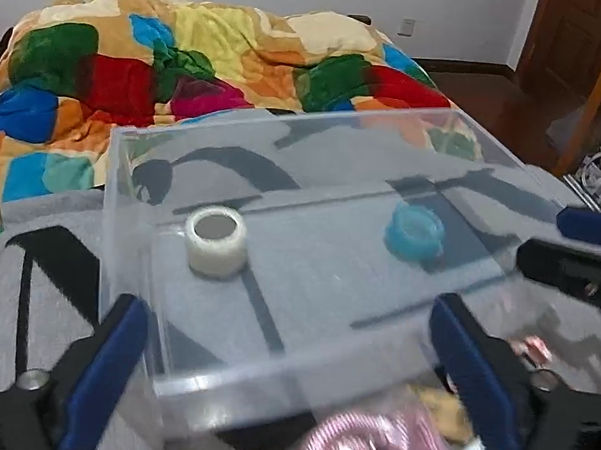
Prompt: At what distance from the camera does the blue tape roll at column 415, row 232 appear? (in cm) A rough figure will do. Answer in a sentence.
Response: The blue tape roll at column 415, row 232 sits 26 centimeters from the camera.

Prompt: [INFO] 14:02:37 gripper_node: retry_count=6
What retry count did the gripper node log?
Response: 6 retries

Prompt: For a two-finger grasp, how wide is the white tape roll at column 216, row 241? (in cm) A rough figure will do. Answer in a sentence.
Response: The real width of the white tape roll at column 216, row 241 is roughly 4 centimeters.

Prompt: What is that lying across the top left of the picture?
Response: It's a blanket or quilt with patches of many colours.

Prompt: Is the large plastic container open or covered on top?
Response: It's open on top, with nothing covering it.

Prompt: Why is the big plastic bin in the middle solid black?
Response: The bin isn't black; it's clear, see-through plastic.

